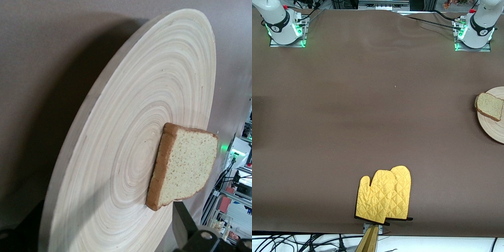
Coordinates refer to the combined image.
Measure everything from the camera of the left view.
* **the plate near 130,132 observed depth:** 19.1cm
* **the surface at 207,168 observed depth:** 33.4cm
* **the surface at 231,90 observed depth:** 71.3cm
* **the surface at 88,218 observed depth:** 16.2cm
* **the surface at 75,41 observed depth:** 13.0cm
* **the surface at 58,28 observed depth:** 11.7cm
